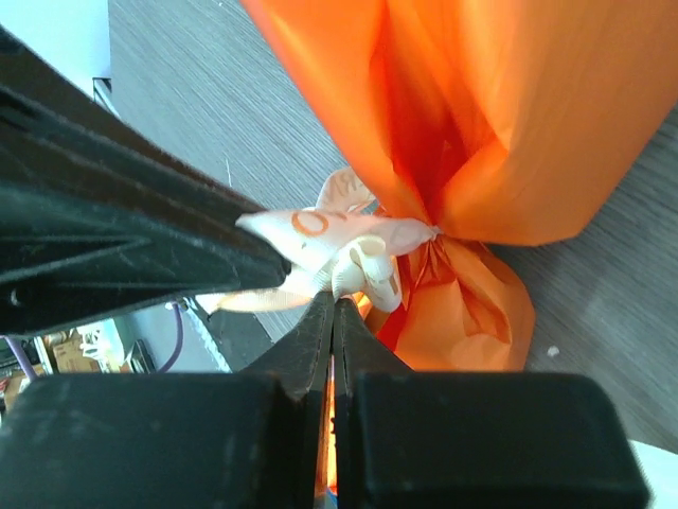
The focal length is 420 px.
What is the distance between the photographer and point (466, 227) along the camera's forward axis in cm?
13.0

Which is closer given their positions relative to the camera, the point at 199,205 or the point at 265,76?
the point at 199,205

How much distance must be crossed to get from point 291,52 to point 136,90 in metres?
0.478

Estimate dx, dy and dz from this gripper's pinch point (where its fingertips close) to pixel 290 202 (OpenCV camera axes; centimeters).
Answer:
(-3.2, -5.5, 14.3)

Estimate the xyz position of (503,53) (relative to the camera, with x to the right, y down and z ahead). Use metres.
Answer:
(0.028, -0.035, 0.071)

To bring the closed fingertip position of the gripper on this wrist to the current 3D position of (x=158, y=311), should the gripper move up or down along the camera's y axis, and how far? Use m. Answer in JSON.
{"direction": "down", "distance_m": 0.068}

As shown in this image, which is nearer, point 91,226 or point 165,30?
point 91,226

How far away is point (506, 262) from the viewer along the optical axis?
0.179 m

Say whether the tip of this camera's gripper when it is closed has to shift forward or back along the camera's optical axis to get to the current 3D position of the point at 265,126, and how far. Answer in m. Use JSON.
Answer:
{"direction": "forward", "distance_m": 0.146}

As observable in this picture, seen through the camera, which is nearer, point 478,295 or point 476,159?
point 476,159

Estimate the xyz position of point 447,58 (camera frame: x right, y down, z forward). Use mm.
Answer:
(24, -43, 91)

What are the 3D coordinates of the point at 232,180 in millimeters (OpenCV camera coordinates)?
(-92, -62, 352)

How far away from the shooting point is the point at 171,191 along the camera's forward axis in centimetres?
10.0

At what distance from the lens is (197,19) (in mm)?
333

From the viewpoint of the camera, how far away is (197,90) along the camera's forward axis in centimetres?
36.3

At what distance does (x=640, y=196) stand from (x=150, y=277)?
156 millimetres

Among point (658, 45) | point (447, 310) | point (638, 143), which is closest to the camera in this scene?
point (658, 45)

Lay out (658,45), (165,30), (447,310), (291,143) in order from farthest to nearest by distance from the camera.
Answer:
(165,30) → (291,143) → (447,310) → (658,45)

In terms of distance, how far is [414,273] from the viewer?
155mm

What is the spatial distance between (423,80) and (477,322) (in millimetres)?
80

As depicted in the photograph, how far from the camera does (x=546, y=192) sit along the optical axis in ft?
0.341

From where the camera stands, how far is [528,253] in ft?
0.559

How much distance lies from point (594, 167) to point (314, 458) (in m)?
0.093

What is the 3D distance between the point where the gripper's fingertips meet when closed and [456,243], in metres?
0.049

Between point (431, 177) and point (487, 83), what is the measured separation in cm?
5.8

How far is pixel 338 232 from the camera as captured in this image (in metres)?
0.114

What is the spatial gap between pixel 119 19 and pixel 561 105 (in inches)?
21.42
